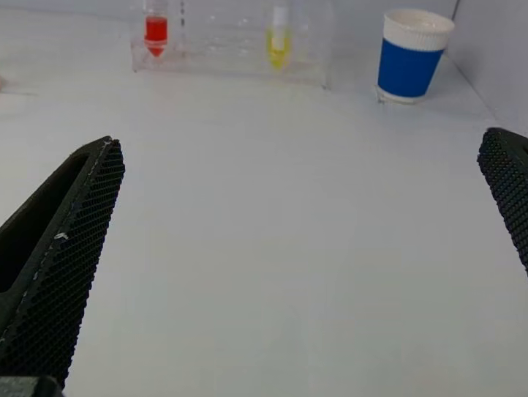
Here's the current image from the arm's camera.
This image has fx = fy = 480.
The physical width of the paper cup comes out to 6 cm.
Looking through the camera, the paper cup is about 50 cm away.
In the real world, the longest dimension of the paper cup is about 11 cm.
